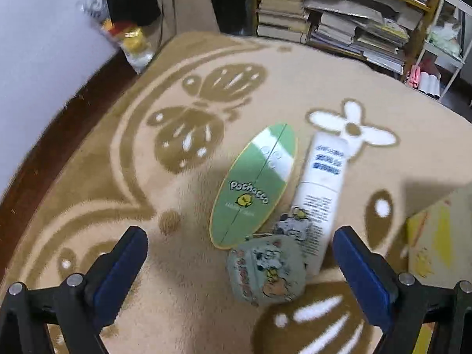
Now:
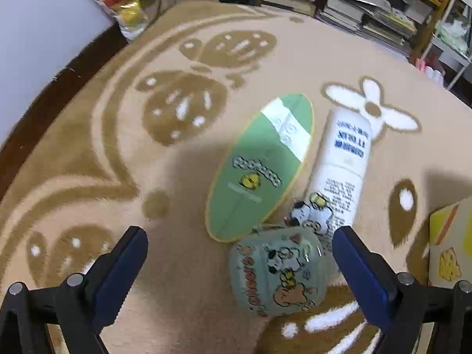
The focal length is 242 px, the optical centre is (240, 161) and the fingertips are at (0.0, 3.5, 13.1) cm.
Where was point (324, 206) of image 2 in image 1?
[304, 217]
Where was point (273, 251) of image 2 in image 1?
[260, 253]
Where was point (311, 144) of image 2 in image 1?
[294, 166]
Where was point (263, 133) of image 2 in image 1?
[254, 160]
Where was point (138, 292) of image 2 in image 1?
[156, 292]
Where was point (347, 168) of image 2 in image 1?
[323, 185]
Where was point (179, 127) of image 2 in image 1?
[185, 158]
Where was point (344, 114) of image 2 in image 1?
[323, 138]
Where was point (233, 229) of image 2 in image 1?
[231, 239]
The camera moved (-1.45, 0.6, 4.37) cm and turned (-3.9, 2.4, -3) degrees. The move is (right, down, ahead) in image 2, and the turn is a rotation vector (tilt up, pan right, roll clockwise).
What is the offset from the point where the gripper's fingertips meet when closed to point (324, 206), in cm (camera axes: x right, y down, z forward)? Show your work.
Same point in image 1: (304, 217)
Lens distortion: small
Corrected for the turn = (304, 217) rotated by (3.9, -2.4, 3) degrees = (290, 202)
Disparity in x = 290 − 324 = -34 px
Pixels from centre = 290 − 240 = 50 px
Depth = (focal length × move right − pixels from centre × move ahead) / disparity = (242 × (-1.45) − 50 × 4.37) / (-34) = (-350.9 − 218.5) / (-34) = -569.4 / (-34) = 16.7 cm
Right of the camera ≈ 6.2 cm
Down from the camera ≈ 3.3 cm
From the fingertips = (right, down, depth) − fingertips = (6.2, 3.3, 16.7) − (0.0, 3.5, 13.1) = (6.2, -0.2, 3.6) cm
Between the fingers? no
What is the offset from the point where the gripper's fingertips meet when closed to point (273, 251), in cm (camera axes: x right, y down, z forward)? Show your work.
Same point in image 1: (260, 253)
Lens distortion: small
Corrected for the turn = (260, 253) rotated by (3.9, -2.4, 3) degrees = (245, 235)
Disparity in x = 245 − 273 = -28 px
Pixels from centre = 245 − 240 = 5 px
Depth = (focal length × move right − pixels from centre × move ahead) / disparity = (242 × (-1.45) − 5 × 4.37) / (-28) = (-350.9 − 21.85) / (-28) = -372.75 / (-28) = 13.3 cm
Right of the camera ≈ 1.9 cm
Down from the camera ≈ 5.2 cm
From the fingertips = (right, down, depth) − fingertips = (1.9, 5.2, 13.3) − (0.0, 3.5, 13.1) = (1.9, 1.7, 0.2) cm
Between the fingers? maybe
